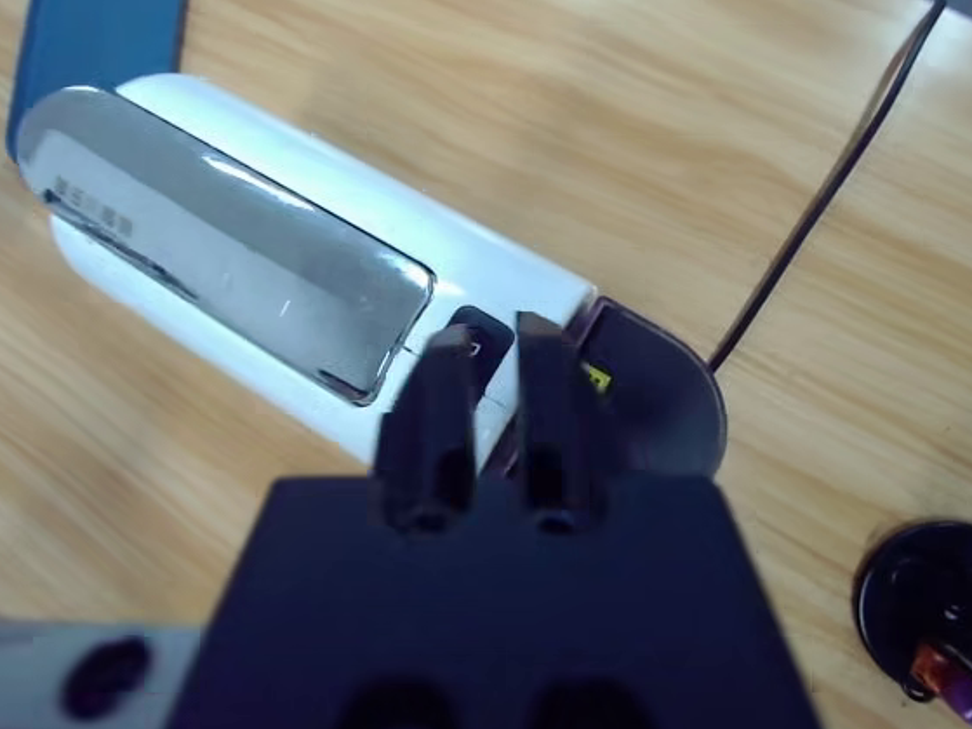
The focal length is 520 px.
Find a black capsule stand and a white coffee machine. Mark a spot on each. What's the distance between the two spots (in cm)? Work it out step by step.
Black capsule stand: at (946, 609), depth ≈ 31.1 cm
White coffee machine: at (270, 280), depth ≈ 16.8 cm
Difference across the image ≈ 39.7 cm
Depth difference = 31.1 - 16.8 = 14.3 cm
Distance = √(difference across the image² + depth difference²) = √(39.7² + 14.3²) = 42.2 cm
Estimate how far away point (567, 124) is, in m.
0.380
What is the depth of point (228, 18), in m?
0.434
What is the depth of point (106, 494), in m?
0.427
